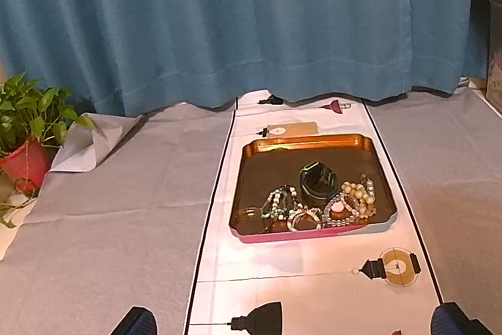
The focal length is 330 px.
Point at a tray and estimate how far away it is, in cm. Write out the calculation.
Pixel: (273, 162)
Opposite edges: (234, 192), (386, 179)
Apparent size = √((386 − 234)² + (192 − 179)²) = 153 px
Physical size ≈ 26.2 cm
Depth = focal length × physical size / apparent size = 330 × 26.2 / 153 = 56.5 cm
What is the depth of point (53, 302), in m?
0.419
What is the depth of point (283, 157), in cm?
63.1
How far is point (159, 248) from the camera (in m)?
0.486
